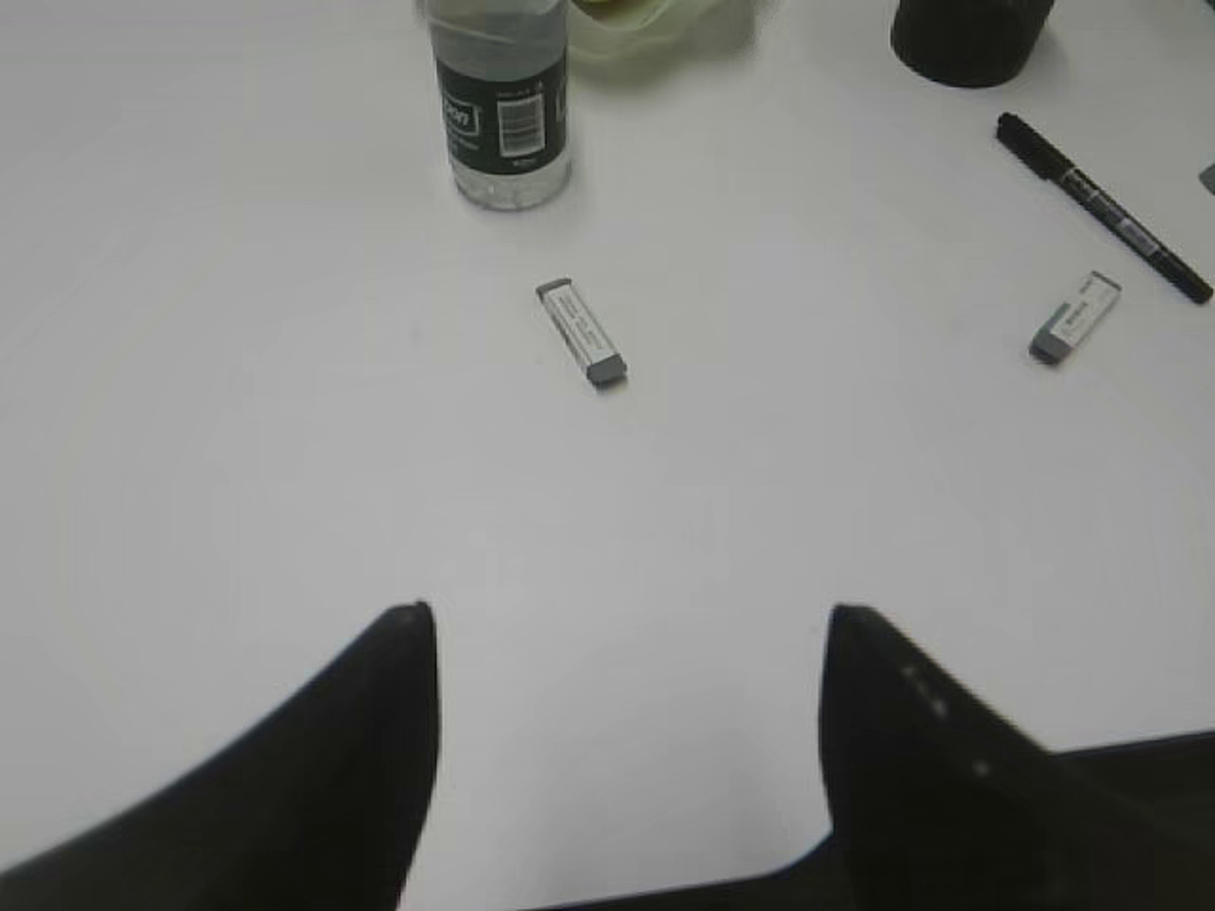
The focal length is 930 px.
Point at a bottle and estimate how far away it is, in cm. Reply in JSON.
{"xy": [500, 48], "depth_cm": 38.4}
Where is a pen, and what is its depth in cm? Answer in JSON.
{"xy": [1048, 162], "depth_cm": 47.7}
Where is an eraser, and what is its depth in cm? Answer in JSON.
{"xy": [1077, 317], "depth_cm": 42.0}
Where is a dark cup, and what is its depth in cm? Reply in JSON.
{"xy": [959, 42], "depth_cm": 49.7}
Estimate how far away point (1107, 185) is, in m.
0.479
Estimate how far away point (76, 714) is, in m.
0.325
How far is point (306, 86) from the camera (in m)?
0.504
